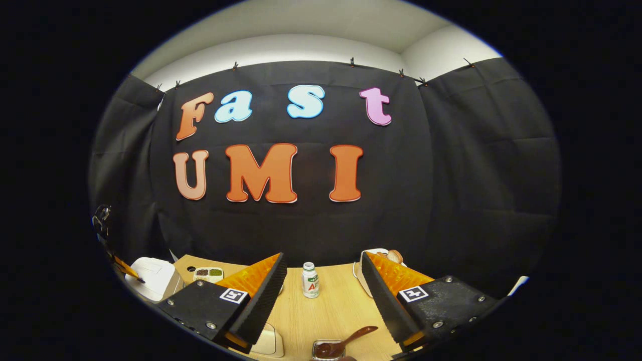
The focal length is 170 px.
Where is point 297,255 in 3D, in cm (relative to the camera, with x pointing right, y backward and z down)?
(-13.0, -76.7, 42.3)

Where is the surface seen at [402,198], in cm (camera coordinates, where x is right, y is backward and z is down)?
(45.2, -82.4, 8.8)

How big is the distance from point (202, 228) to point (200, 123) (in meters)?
0.656

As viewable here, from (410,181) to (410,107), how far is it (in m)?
0.557

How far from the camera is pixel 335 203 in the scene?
77.1 cm

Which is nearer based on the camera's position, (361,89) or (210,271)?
(210,271)

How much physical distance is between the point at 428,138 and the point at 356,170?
594 mm

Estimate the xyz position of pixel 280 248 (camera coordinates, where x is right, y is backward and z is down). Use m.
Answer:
(-0.214, -0.755, 0.378)

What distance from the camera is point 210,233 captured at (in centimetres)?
70.6

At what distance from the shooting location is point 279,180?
0.725 metres

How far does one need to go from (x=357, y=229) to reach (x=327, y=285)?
36.5 cm

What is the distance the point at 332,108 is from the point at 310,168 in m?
0.372

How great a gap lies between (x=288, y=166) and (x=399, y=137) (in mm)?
638

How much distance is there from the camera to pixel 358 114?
0.759m

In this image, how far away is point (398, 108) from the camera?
808 mm

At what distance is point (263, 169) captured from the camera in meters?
0.708

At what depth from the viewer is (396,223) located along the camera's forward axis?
2.713 feet

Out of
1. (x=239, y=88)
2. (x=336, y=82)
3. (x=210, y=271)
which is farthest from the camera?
(x=336, y=82)

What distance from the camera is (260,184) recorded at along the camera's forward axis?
0.715m

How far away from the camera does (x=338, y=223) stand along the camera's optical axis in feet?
2.564

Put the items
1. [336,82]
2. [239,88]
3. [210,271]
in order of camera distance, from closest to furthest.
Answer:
[210,271] → [239,88] → [336,82]

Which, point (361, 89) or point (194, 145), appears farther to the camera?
point (361, 89)
